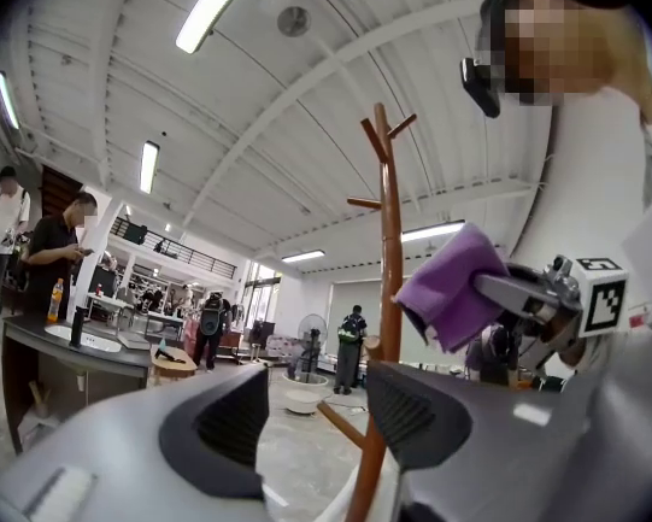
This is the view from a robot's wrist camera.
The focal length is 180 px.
1. What's the depth of point (193, 270) in this frame?
4.31 meters
2. What's the camera's distance to point (258, 229)?
3.53 meters
3. When you look at this picture and think about how far things are from the camera, which would you say is nearer, point (245, 317) or point (254, 116)?
point (254, 116)
4. How far off is point (156, 228) from whoever took this picture?
3.92 meters
